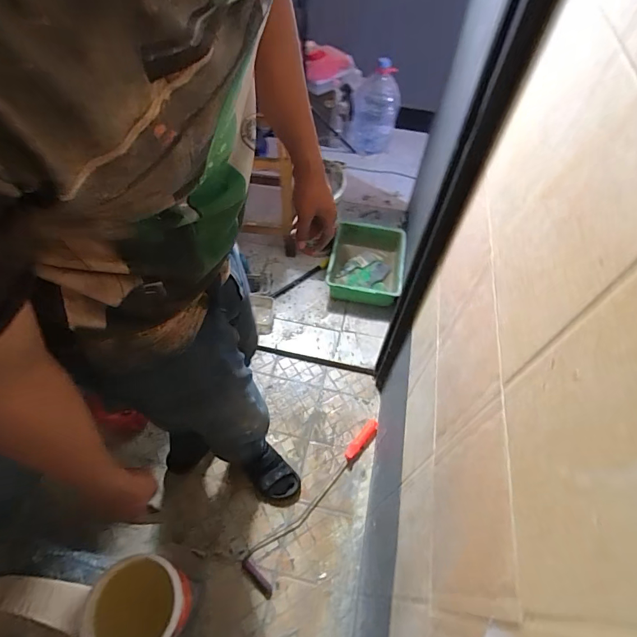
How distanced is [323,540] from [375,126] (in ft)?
6.83

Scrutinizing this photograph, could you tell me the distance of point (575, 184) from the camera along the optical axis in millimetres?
347

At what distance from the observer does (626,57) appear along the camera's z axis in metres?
0.31

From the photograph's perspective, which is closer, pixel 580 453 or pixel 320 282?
pixel 580 453

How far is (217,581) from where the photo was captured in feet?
3.73

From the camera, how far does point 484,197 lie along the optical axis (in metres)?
0.61

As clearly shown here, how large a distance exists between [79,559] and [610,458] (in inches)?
47.72

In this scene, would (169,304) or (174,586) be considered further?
(174,586)

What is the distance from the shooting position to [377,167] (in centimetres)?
221.2

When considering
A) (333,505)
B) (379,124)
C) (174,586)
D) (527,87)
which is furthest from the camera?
(379,124)

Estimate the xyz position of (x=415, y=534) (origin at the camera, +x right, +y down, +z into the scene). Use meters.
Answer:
(0.162, 0.359, 0.638)

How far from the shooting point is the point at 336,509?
1.25 metres

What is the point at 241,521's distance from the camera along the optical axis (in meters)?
1.23

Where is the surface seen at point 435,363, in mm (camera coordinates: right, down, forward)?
(222, 85, 728)

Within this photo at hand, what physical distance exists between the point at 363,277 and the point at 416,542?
1.27 metres

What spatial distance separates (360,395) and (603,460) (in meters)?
1.24

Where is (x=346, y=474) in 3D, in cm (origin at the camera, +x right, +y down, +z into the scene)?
(9.7, 53.4, 131.6)

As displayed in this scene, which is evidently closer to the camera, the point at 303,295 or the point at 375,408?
the point at 375,408

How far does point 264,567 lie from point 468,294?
1050mm

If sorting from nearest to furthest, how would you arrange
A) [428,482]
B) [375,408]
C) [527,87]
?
[527,87] → [428,482] → [375,408]

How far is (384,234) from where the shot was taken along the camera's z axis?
6.105 feet

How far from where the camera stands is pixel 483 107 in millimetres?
617

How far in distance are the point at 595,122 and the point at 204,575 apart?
1369mm
